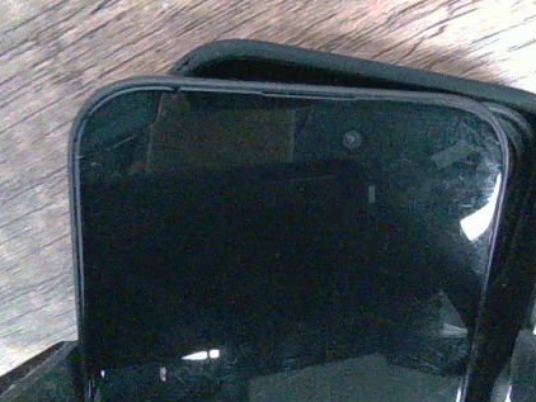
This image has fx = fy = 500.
Relative to the jaws, the side-to-side position of the phone located at x=286, y=240 is 3 millimeters left.
